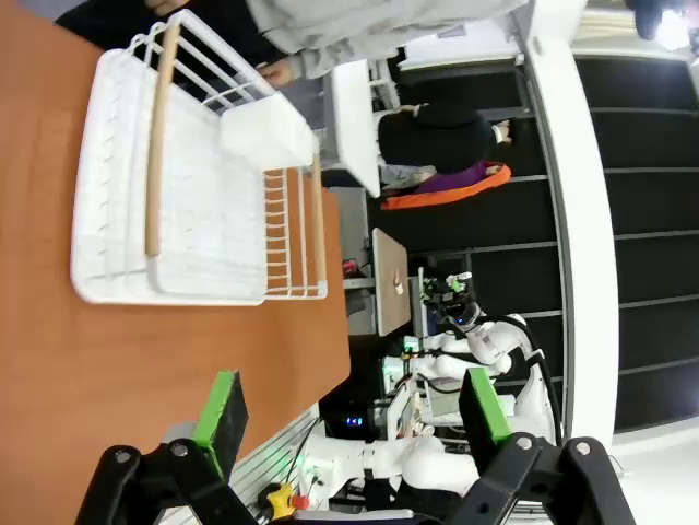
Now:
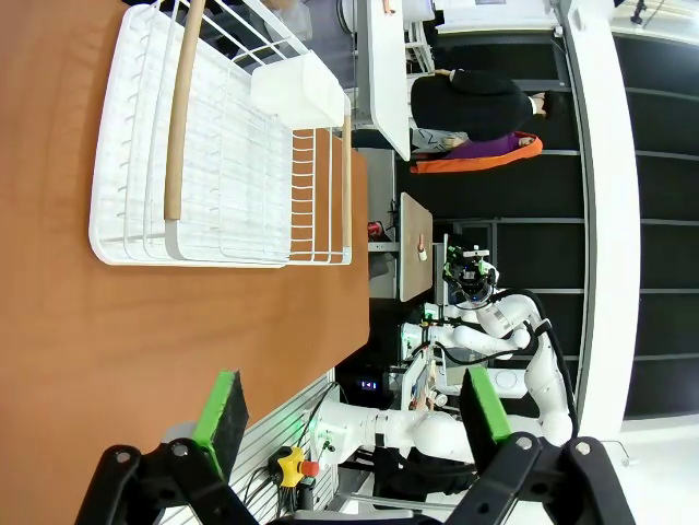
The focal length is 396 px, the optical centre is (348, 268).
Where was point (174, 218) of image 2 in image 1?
[154, 253]
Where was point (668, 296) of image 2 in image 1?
[648, 308]
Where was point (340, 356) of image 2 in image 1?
[323, 390]
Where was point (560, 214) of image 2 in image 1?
[533, 239]
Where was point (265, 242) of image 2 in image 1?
[242, 280]
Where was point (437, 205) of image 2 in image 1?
[410, 239]
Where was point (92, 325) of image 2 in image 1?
[77, 362]
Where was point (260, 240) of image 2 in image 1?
[236, 278]
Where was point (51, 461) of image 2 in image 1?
[42, 495]
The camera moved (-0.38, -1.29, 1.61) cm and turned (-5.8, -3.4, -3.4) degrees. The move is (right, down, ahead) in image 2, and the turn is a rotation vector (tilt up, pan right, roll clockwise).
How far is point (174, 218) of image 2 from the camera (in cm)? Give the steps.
In image 1: (154, 253)
Lens distortion: too large to triangulate
Depth by eye ≈ 28.7 cm
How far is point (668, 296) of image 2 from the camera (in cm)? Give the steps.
In image 1: (648, 308)
Lens distortion: too large to triangulate
Depth by eye ≈ 360.3 cm
